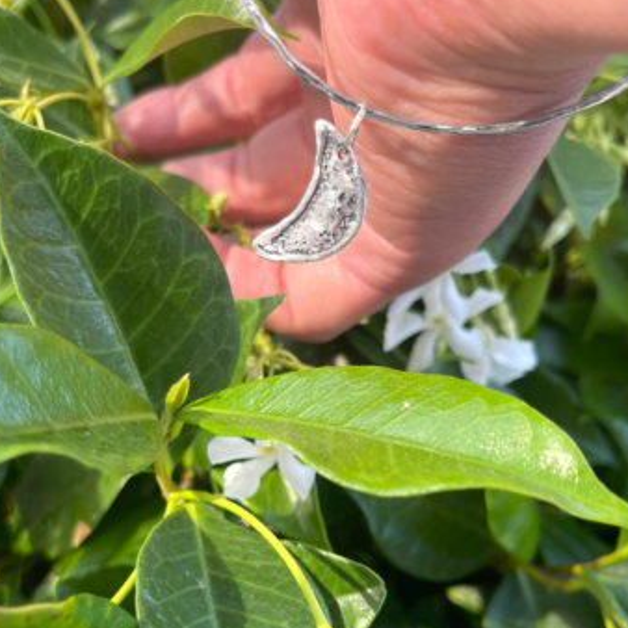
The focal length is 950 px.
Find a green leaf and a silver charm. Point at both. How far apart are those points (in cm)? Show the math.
Green leaf: pixel (417, 437), depth: about 12.0 cm
Silver charm: pixel (322, 205), depth: about 15.5 cm
Offset in the image plane: about 4.0 cm
Depth offset = 15.5 - 12.0 = 3.5 cm
Straight-line distance = sqrt(offset in the image plane^2 + depth offset^2) = sqrt(4.0^2 + 3.5^2) = 5.3 cm
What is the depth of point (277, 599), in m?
0.135
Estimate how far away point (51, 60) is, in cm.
18.2
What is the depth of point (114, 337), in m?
0.138
